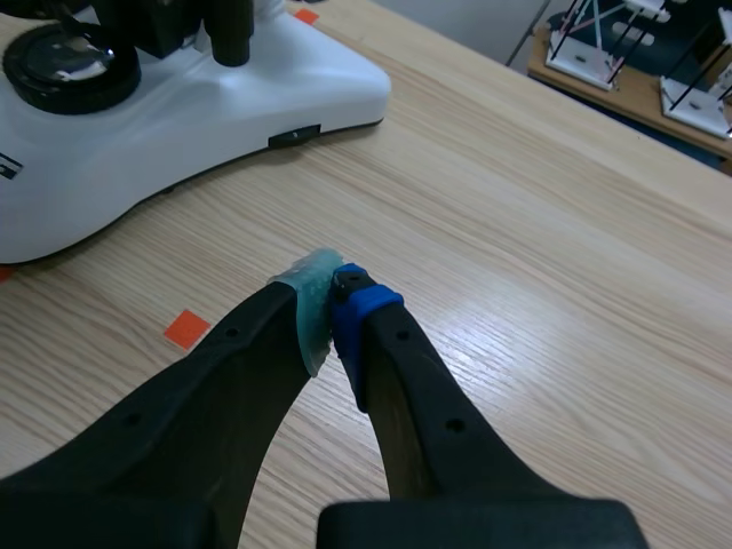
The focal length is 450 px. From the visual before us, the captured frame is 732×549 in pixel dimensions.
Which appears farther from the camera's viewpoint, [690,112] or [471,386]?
[690,112]

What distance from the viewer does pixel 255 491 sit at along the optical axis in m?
0.230

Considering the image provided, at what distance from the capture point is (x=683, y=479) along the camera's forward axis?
0.280 metres

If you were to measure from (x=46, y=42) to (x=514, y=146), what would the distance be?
1.134 feet

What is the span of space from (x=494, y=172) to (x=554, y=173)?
0.059m

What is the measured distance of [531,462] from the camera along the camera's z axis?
0.266 metres

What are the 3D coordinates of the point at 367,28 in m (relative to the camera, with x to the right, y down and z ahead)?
(-0.006, -0.250, 0.456)

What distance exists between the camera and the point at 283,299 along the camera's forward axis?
10.3 cm

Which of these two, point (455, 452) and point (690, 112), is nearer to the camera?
point (455, 452)

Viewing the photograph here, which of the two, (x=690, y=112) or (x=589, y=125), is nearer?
(x=589, y=125)

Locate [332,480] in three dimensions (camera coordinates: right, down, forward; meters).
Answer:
(-0.022, 0.112, 0.240)

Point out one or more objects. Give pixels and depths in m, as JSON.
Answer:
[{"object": "stage knob", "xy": [231, 34], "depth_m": 0.244}]

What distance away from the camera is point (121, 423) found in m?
0.065

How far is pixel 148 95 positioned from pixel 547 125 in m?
0.347

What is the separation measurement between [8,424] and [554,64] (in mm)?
1131

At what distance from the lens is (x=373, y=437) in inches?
10.04

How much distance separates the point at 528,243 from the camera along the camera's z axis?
350 mm

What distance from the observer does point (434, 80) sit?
431 mm
